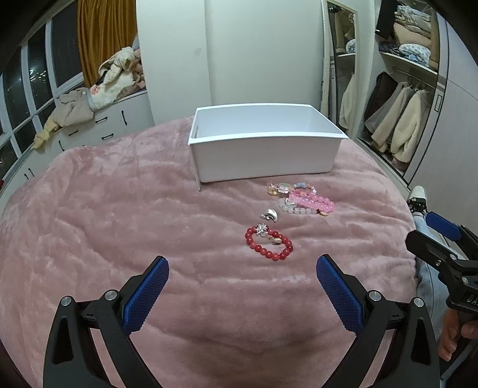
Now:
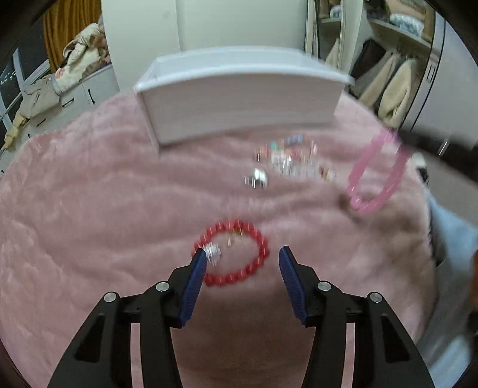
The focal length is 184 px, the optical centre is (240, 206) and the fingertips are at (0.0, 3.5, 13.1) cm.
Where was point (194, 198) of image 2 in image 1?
[226, 224]
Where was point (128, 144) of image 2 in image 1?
[173, 177]
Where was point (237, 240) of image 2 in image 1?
[254, 253]
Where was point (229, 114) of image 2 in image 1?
[253, 165]
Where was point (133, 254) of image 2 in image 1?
[180, 258]
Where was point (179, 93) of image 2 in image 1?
[219, 148]
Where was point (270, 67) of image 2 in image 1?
[284, 134]
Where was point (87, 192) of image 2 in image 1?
[140, 210]
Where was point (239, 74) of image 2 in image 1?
[262, 138]
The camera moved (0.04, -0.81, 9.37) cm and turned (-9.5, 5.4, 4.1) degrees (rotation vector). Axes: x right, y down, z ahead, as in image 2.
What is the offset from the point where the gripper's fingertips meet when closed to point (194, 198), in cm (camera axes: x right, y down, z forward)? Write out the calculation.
Match in image 1: (226, 224)
Lens distortion: small
Corrected for the turn = (226, 224) rotated by (9.5, -5.4, -4.1) degrees = (209, 195)
Parallax in x = 209 - 194 = 15 px
Pixels from centre = 209 - 240 = -31 px
Depth = (focal length * move right - pixels from centre * move ahead) / parallax = (184 * 0.04 - (-31) * 9.37) / 15 = (7.36 - (-290.47)) / 15 = 297.83 / 15 = 19.9 cm
Right of the camera ≈ -5.1 cm
Down from the camera ≈ -0.8 cm
From the fingertips = (right, down, depth) - fingertips = (-5.1, -0.8, 19.9) - (0.0, 3.5, 13.1) = (-5.1, -4.3, 6.8) cm
Would the fingertips close on that exact spot? no
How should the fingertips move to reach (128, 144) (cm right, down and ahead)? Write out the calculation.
Match in image 1: (173, 177)
Lens distortion: too large to triangulate
Depth ≈ 24.6 cm
Right of the camera ≈ -18.3 cm
Down from the camera ≈ -10.1 cm
From the fingertips = (right, down, depth) - fingertips = (-18.3, -10.1, 24.6) - (0.0, 3.5, 13.1) = (-18.3, -13.6, 11.5) cm
Would the fingertips close on that exact spot? no
